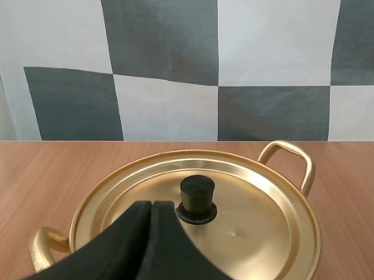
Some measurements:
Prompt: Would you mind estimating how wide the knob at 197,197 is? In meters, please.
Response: Approximately 0.021 m.

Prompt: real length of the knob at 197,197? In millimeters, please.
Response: Around 34 mm long.

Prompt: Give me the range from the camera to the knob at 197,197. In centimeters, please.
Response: 22.0 cm, roughly.

